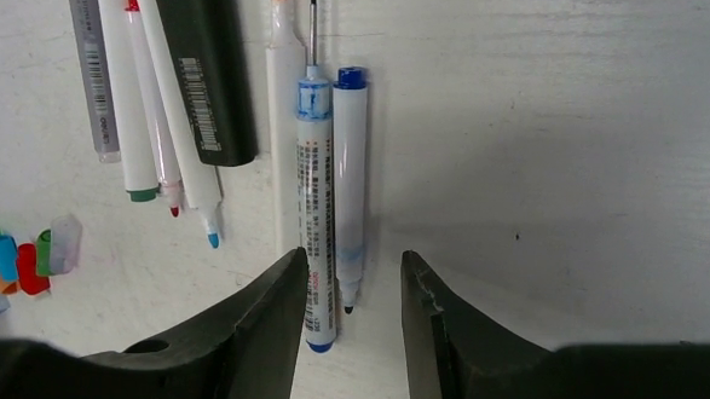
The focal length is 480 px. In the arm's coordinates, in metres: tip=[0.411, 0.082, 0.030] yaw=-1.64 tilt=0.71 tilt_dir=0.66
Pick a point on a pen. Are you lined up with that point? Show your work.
Pen: pixel (315, 110)
Spot straight below the gripper: (377, 242)
Gap right in the image ≈ -0.016 m
Gap up in the image ≈ 0.045 m
Image right, in the arm's axes = (cos(yaw), sin(yaw)) = (cos(-1.64), sin(-1.64)) = (-0.069, -0.998)
Image up, in the arm's axes = (-sin(yaw), cos(yaw)) = (0.998, -0.069)
Move = gap right * image right + gap up * image up = -0.016 * (-0.069, -0.998) + 0.045 * (0.998, -0.069) = (0.046, 0.013) m
New position = tip + move = (0.411, 0.082) + (0.046, 0.013) = (0.457, 0.095) m
Length of the move = sqrt(0.046^2 + 0.013^2) = 0.048 m
Lined up (within 0.02 m)? 0.048 >= 0.02, so no
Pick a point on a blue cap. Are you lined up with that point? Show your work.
Blue cap: pixel (352, 80)
Spot straight below the gripper: (377, 242)
Gap right in the image ≈ -0.006 m
Gap up in the image ≈ 0.054 m
Image right, in the arm's axes = (cos(yaw), sin(yaw)) = (cos(-1.64), sin(-1.64)) = (-0.069, -0.998)
Image up, in the arm's axes = (-sin(yaw), cos(yaw)) = (0.998, -0.069)
Move = gap right * image right + gap up * image up = -0.006 * (-0.069, -0.998) + 0.054 * (0.998, -0.069) = (0.054, 0.002) m
New position = tip + move = (0.411, 0.082) + (0.054, 0.002) = (0.465, 0.084) m
Length of the move = sqrt(0.054^2 + 0.002^2) = 0.054 m
Lined up (within 0.02 m)? 0.054 >= 0.02, so no
